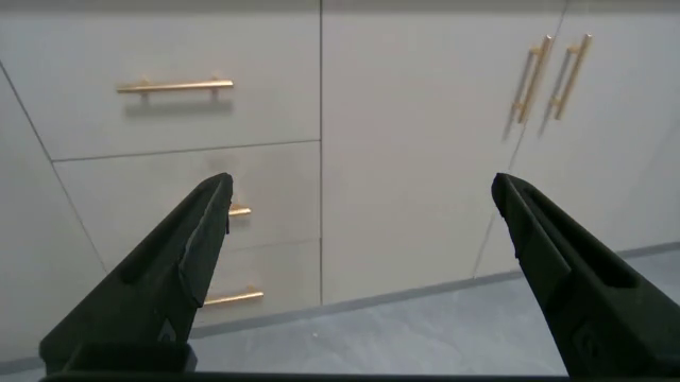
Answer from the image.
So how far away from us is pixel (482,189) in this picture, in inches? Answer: approx. 30.5 in
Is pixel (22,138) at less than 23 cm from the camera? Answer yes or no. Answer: no
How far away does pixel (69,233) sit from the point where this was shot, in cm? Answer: approx. 57.6 cm
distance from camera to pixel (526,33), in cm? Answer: approx. 57.7 cm
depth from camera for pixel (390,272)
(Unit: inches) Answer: approx. 34.3 in
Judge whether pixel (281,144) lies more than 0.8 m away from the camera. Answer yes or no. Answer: no
